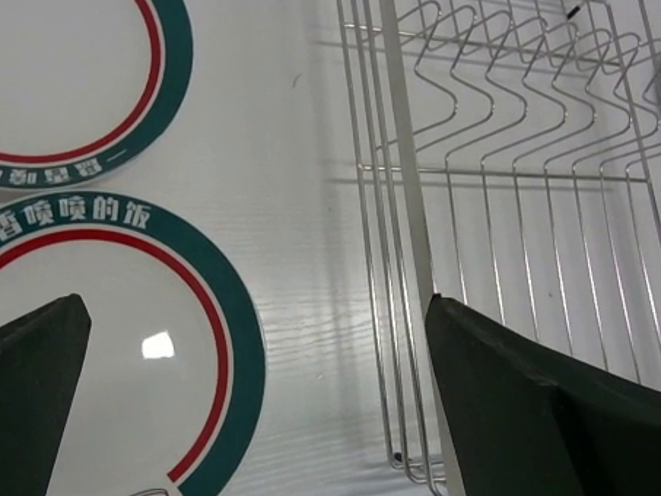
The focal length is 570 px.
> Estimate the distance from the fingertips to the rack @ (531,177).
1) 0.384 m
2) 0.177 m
1
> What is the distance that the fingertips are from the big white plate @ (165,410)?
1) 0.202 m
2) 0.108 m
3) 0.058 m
1
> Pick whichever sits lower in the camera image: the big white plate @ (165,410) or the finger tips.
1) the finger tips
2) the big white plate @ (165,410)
2
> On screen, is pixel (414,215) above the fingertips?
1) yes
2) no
1
